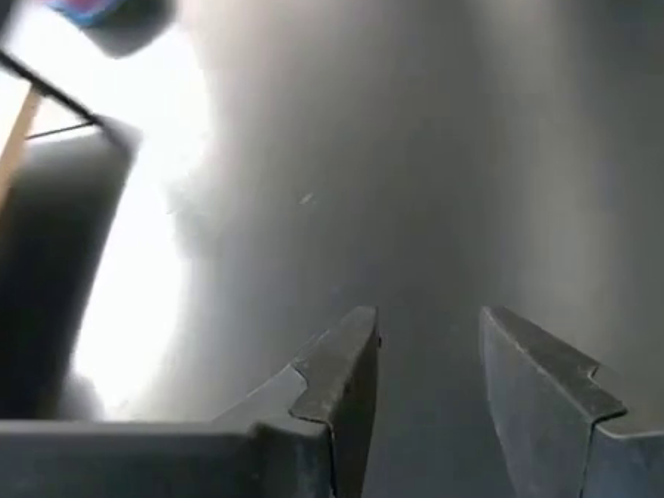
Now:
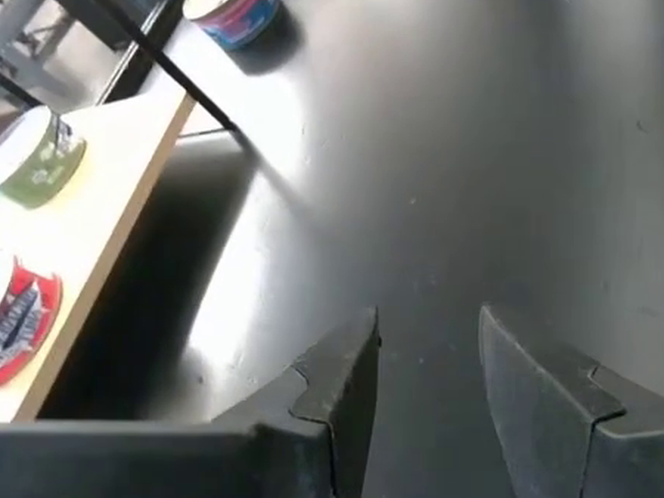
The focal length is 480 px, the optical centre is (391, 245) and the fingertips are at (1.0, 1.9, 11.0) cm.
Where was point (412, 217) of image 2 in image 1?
[313, 216]
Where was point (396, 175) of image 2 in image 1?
[291, 167]
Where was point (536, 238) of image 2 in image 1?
[446, 236]
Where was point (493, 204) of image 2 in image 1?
[398, 199]
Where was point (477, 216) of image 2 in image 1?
[381, 212]
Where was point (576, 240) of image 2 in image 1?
[488, 237]
